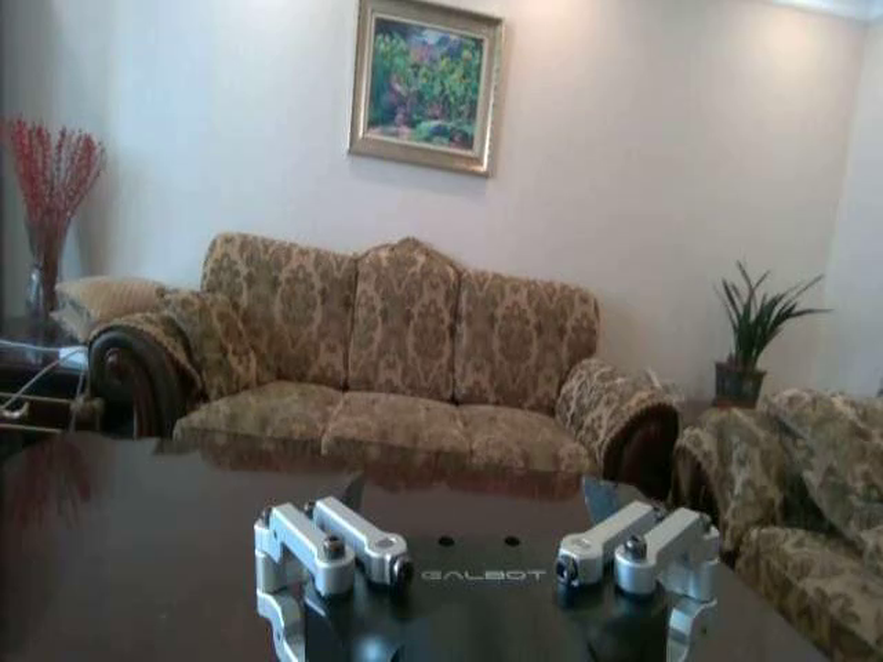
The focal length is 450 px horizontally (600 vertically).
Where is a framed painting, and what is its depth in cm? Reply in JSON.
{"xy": [428, 58], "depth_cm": 251.5}
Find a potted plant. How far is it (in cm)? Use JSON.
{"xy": [759, 316], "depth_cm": 254.6}
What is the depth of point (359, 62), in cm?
248.2
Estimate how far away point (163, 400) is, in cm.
168.4
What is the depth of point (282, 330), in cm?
224.4
